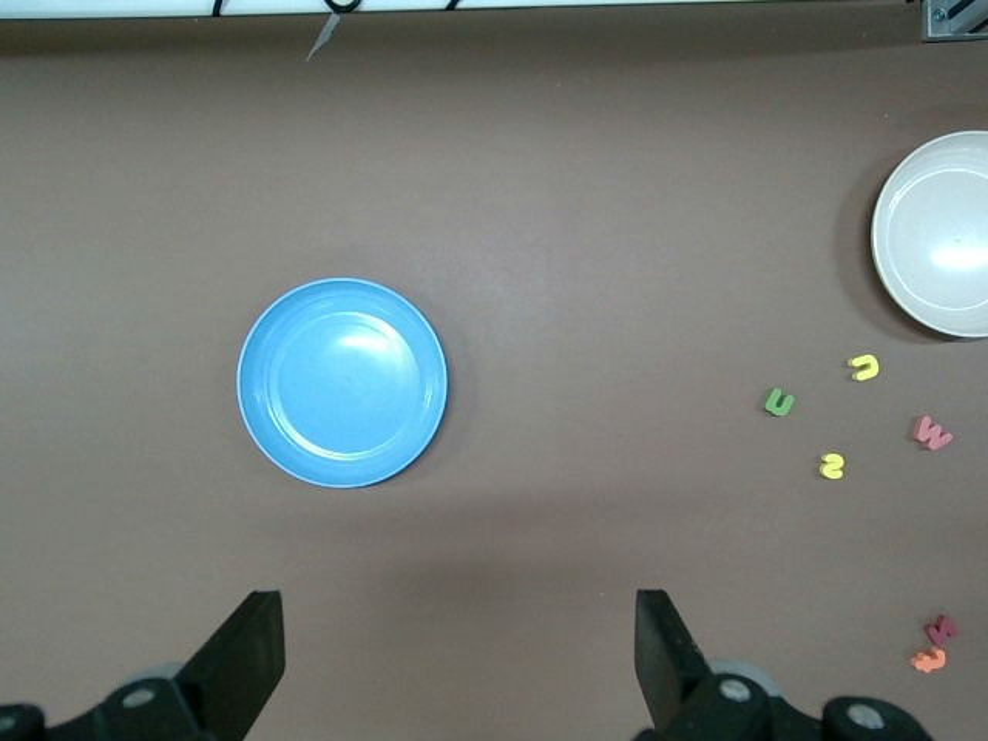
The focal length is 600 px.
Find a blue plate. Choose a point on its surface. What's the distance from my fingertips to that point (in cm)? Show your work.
Where the fingertips would meet: at (461, 603), depth ≈ 16.4 cm
Blue plate: at (341, 371), depth ≈ 57.7 cm
Forward = object depth − fingertip depth = 57.7 − 16.4 = 41.3 cm
Right of the fingertips ≈ -14.1 cm
Down from the fingertips ≈ -6.8 cm
Straight-line distance = √(forward² + right² + down²) = √(41.3² + (-14.1)² + (-6.8)²) = 44.2 cm
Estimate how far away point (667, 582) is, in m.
0.591
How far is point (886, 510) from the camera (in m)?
0.593
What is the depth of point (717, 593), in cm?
59.2
